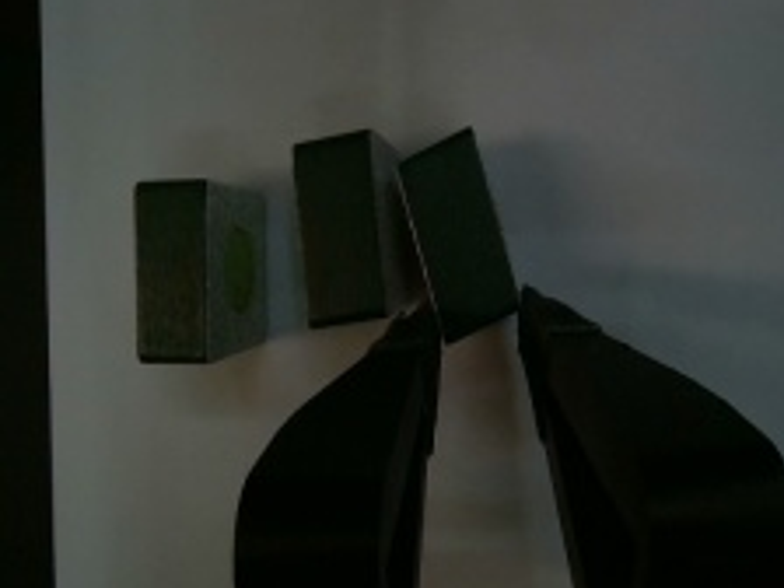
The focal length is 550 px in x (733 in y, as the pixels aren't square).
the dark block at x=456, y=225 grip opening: 2 cm
